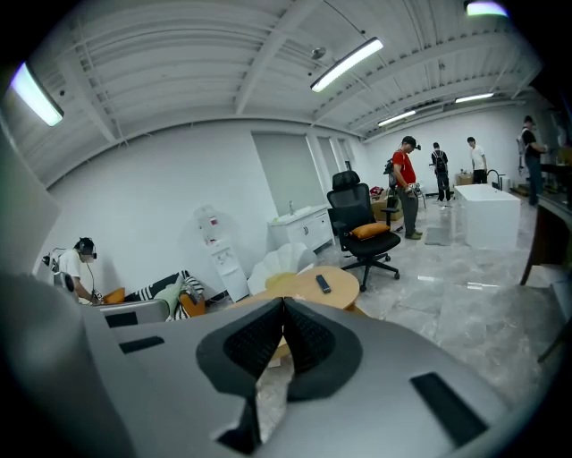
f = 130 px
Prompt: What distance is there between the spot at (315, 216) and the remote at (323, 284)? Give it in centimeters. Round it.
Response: About 147 centimeters.

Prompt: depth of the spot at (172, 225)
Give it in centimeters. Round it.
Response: About 143 centimeters.

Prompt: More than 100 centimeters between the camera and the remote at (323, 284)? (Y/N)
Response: N.

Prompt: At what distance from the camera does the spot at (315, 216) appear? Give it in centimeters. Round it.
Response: About 213 centimeters.

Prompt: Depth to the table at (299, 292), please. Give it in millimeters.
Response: About 816 millimeters.

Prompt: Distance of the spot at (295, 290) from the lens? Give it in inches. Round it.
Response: About 34 inches.

